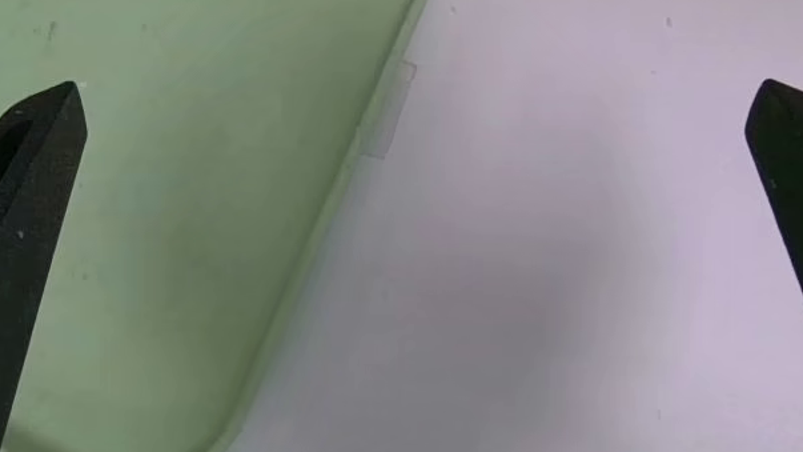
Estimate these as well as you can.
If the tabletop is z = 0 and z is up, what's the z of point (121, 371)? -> 0.0cm.
